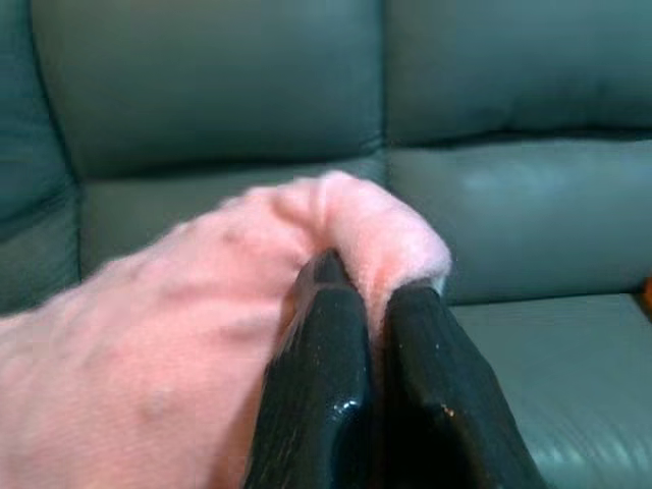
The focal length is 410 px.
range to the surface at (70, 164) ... 72.9 centimetres
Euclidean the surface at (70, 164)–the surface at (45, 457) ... 78.2 centimetres
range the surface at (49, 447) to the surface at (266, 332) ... 4.6 centimetres
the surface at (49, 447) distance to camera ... 8.0 centimetres
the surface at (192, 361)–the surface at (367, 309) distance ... 3.9 centimetres
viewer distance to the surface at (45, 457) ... 7.9 centimetres
